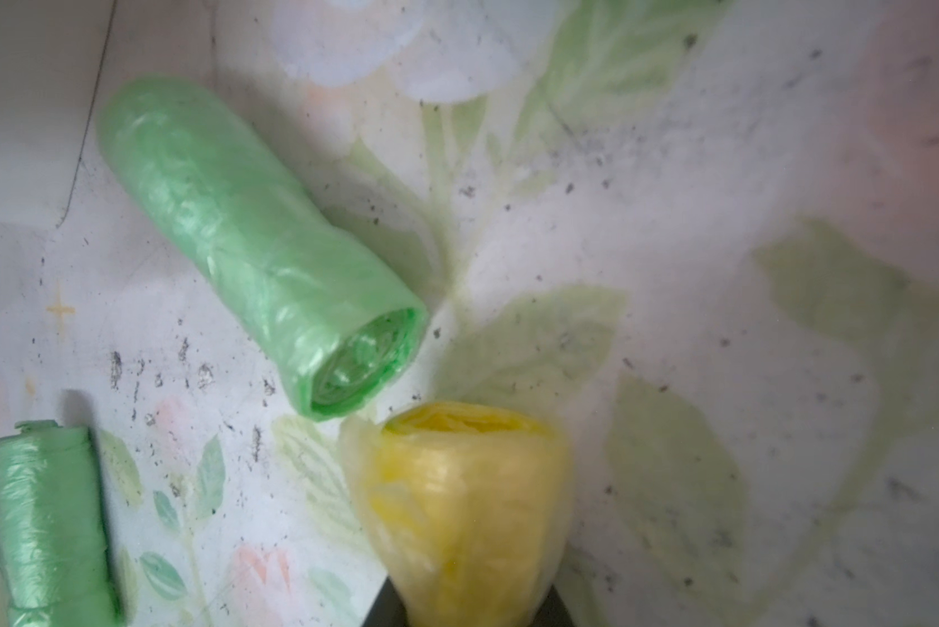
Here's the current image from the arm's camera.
How wide must the gripper open to fit around the green roll at pixel (324, 305)? No need to be exact. Tell me briefly.
Answer:
Approximately 3 cm.
